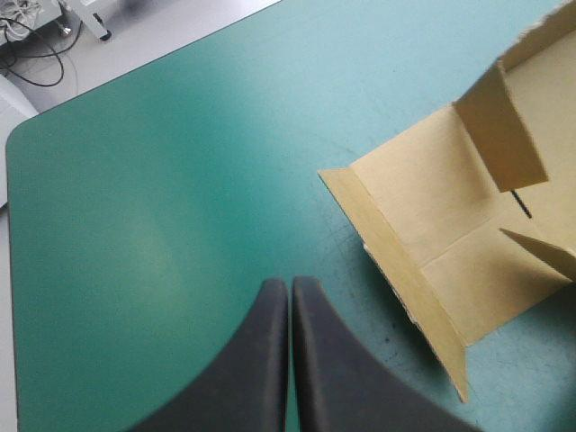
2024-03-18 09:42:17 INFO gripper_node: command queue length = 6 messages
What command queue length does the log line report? The log line reports a command queue length of 6 messages.
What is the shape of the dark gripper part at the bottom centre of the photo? It consists of two narrow, parallel prongs that widen towards the bottom edge.
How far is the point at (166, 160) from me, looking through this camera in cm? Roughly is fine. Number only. 50
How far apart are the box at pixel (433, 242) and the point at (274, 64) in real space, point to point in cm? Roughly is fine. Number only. 28
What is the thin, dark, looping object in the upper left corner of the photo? A cable
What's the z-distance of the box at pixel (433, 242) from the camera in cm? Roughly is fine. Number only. 39
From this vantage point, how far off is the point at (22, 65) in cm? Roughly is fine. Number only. 155
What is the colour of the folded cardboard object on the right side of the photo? Light brown
